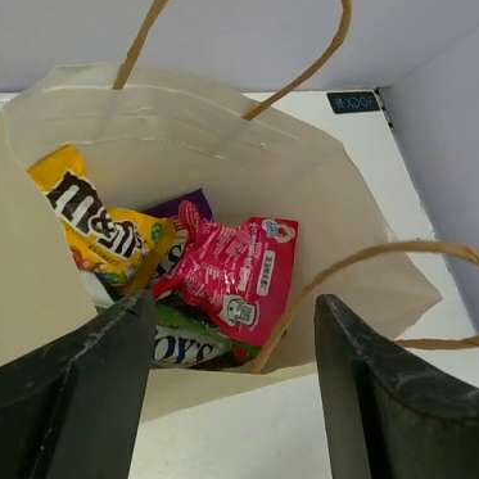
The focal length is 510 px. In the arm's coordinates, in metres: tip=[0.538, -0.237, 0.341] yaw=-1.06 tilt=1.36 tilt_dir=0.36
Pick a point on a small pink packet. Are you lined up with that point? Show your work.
Small pink packet: pixel (233, 271)
Going straight down, the gripper lands at: (14, 408)
Offset right in the picture: about 0.079 m
Offset up in the picture: about 0.070 m
Picture right, in the arm's axes = (cos(yaw), sin(yaw)) = (cos(-1.06), sin(-1.06)) = (0.489, -0.872)
Picture up, in the arm's axes = (-sin(yaw), cos(yaw)) = (0.872, 0.489)
Move = offset right * picture right + offset up * picture up = 0.079 * (0.489, -0.872) + 0.070 * (0.872, 0.489) = (0.100, -0.035) m
New position = tip + move = (0.538, -0.237) + (0.100, -0.035) = (0.638, -0.272) m
Distance to move = sqrt(0.100^2 + (-0.035)^2) = 0.106 m
Lined up (within 0.02 m)? 0.106 >= 0.02, so no
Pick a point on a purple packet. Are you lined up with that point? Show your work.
Purple packet: pixel (167, 209)
Going straight down, the gripper lands at: (14, 408)
Offset right in the picture: about 0.045 m
Offset up in the picture: about 0.118 m
Picture right, in the arm's axes = (cos(yaw), sin(yaw)) = (cos(-1.06), sin(-1.06)) = (0.489, -0.872)
Picture up, in the arm's axes = (-sin(yaw), cos(yaw)) = (0.872, 0.489)
Move = offset right * picture right + offset up * picture up = 0.045 * (0.489, -0.872) + 0.118 * (0.872, 0.489) = (0.125, 0.018) m
New position = tip + move = (0.538, -0.237) + (0.125, 0.018) = (0.663, -0.219) m
Distance to move = sqrt(0.125^2 + 0.018^2) = 0.126 m
Lined up (within 0.02 m)? 0.126 >= 0.02, so no
